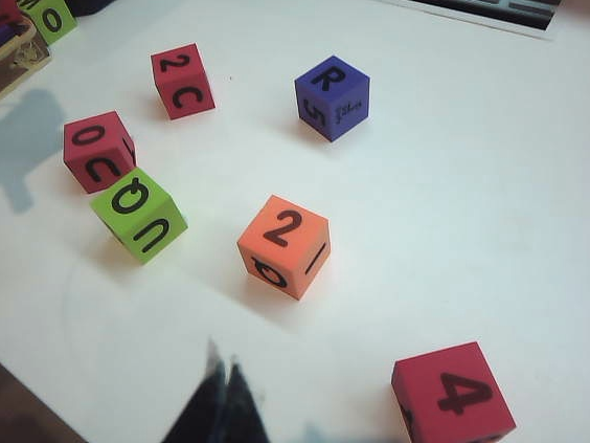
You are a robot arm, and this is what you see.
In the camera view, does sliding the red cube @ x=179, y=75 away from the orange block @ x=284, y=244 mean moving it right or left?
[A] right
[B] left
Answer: [B] left
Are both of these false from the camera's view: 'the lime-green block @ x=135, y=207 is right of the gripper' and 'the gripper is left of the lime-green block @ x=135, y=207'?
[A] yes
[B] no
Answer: [A] yes
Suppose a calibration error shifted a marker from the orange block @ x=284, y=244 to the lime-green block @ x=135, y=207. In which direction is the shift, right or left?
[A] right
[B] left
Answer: [B] left
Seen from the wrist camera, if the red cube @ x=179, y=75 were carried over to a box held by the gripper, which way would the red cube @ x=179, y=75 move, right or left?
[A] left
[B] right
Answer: [B] right
